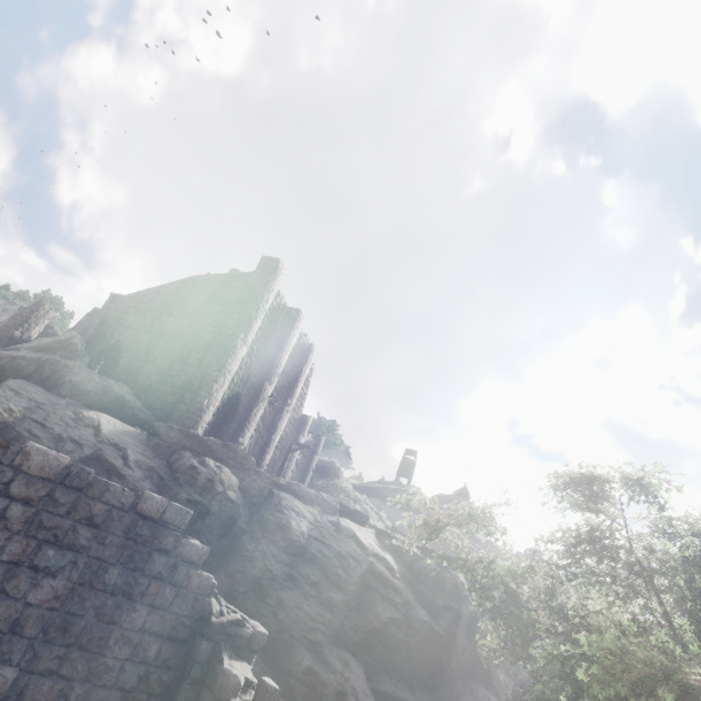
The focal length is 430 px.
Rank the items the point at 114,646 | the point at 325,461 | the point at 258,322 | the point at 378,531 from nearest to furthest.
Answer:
the point at 114,646 → the point at 378,531 → the point at 258,322 → the point at 325,461

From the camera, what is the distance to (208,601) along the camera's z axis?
27.4 feet

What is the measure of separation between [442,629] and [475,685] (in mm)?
3209

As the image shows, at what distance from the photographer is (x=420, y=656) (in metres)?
16.3

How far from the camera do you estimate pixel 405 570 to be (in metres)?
18.0

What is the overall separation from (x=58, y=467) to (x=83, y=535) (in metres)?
1.24

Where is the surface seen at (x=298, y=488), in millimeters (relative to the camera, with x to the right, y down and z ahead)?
(-2368, 6211, 19009)

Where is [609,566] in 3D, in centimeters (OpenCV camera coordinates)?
(466, 391, 772)

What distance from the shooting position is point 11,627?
6338mm

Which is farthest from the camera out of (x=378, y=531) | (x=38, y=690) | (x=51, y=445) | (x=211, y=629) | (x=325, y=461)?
(x=325, y=461)

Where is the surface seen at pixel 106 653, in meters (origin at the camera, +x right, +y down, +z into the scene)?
(-4.14, 5.14, 7.09)

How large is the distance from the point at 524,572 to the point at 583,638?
320cm

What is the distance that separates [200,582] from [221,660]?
4.57ft

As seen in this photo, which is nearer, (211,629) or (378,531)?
(211,629)

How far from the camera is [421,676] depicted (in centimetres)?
1667

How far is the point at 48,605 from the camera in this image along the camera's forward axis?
668 cm

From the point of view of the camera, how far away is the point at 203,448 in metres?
18.1

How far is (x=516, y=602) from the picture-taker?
7.63 metres

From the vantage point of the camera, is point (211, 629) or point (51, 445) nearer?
point (211, 629)

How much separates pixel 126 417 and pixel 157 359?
18.8ft

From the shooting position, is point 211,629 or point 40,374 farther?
point 40,374

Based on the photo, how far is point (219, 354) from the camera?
77.6ft

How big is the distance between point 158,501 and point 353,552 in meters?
10.4
